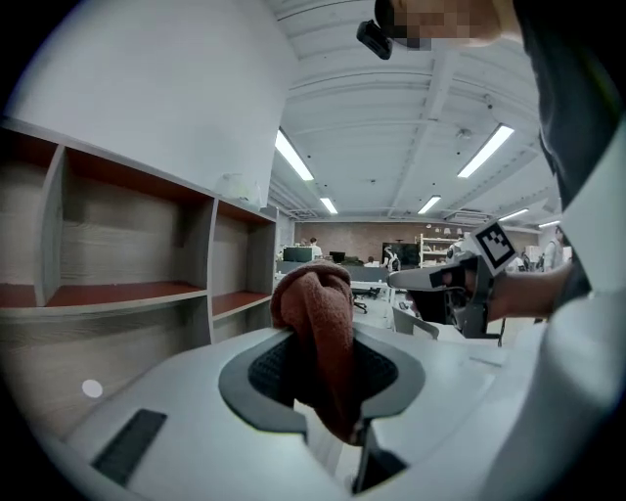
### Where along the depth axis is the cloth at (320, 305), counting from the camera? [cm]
Roughly 8.2 centimetres from the viewpoint.

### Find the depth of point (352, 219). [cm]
Somewhere near 443.1 centimetres.

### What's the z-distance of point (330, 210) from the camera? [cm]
Looks like 435.9 centimetres.

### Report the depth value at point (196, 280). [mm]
Somewhere near 295 millimetres.

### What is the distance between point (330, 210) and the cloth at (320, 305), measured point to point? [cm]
Looks like 446.1 centimetres.

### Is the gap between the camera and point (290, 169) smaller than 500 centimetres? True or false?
True.

